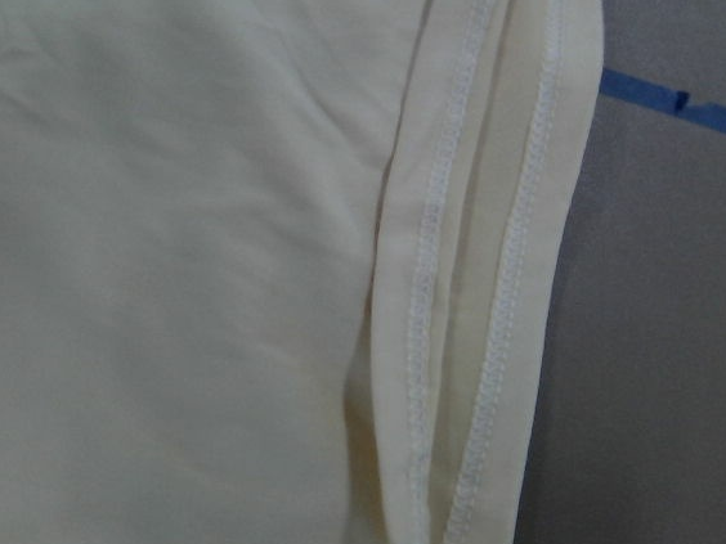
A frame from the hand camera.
Operator: How far off is pixel (128, 52) from whoever took this picture, in mm?
Robot: about 201 millimeters
Operator: Distance of pixel (261, 272) from the lens, in mm?
Robot: about 190 millimeters
Operator: Pixel (335, 475) to the stitched hem at pixel (424, 288), how far, in mm?
Robot: about 62 millimeters
Operator: At what distance from the camera does the stitched hem at pixel (424, 288) appear, in mm?
Robot: about 184 millimeters
Operator: depth of pixel (451, 467)
Answer in mm.
Robot: about 174 millimeters
Operator: How far does the camera sit from pixel (43, 174), in mm?
Robot: about 190 millimeters
